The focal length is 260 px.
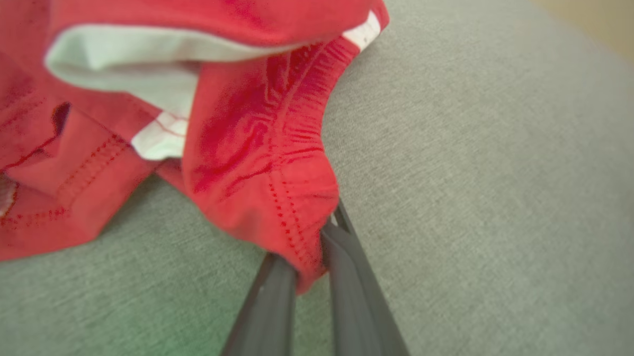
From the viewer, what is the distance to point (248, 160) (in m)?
0.095

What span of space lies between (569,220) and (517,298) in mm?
71

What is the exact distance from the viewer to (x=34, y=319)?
0.252 ft

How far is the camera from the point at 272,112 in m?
0.105

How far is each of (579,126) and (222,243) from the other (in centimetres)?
27.9

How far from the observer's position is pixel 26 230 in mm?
86

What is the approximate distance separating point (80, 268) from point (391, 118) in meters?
0.166

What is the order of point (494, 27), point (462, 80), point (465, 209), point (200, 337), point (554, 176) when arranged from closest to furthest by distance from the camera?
point (200, 337) < point (465, 209) < point (554, 176) < point (462, 80) < point (494, 27)

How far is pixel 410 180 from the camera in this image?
138 mm

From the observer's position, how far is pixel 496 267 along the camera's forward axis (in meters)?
0.125

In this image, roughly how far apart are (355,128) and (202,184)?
91mm

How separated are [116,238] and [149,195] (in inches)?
0.83

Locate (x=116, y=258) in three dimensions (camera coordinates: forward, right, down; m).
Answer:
(0.092, -0.076, 0.031)

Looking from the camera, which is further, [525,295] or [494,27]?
[494,27]

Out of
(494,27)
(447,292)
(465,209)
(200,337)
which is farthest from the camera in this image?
(494,27)

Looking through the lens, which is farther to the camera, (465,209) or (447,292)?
(465,209)

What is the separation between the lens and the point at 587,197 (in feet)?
0.540

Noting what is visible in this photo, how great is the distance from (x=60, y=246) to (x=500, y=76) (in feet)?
0.976

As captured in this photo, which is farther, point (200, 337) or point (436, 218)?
point (436, 218)

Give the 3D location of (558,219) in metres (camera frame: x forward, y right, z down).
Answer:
(0.149, 0.145, 0.025)

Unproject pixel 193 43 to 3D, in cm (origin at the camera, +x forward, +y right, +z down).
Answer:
(6.5, -3.2, -3.5)

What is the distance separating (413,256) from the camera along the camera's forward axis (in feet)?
0.387

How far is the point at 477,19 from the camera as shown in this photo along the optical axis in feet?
0.881
